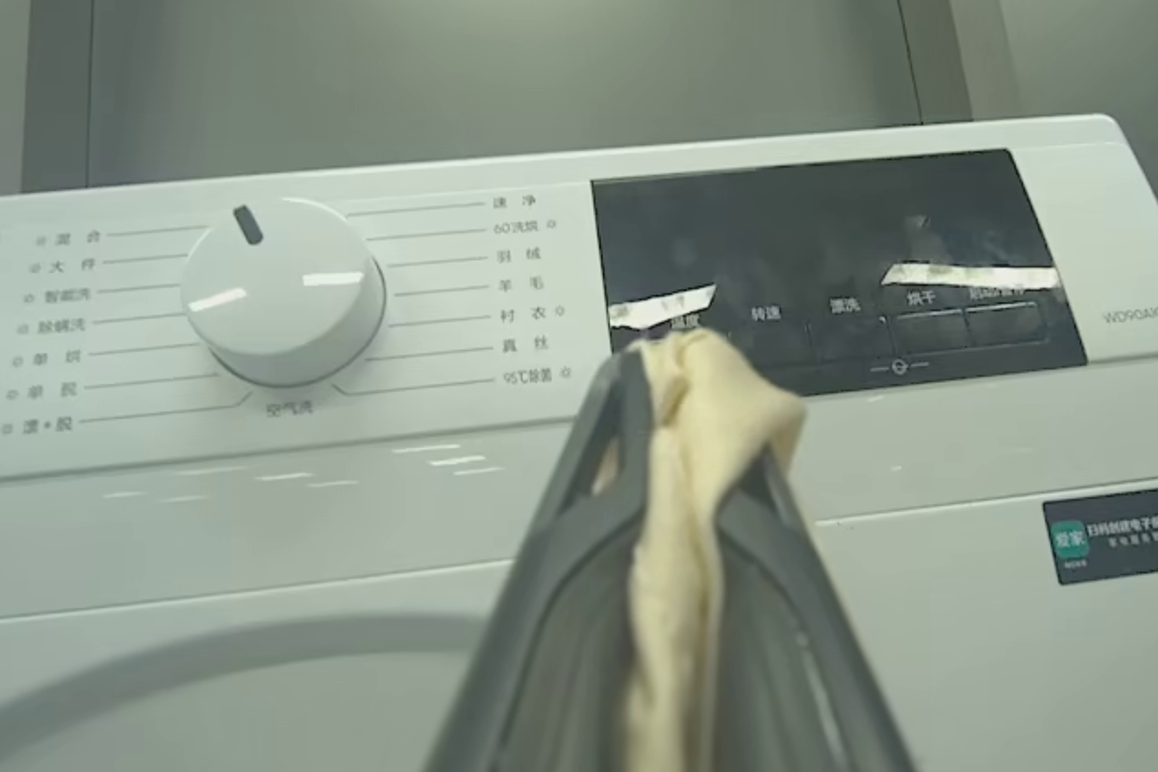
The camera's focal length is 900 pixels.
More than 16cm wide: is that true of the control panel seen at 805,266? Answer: No
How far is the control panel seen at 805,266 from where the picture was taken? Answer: ~0.260m
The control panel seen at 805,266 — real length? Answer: ~0.135m
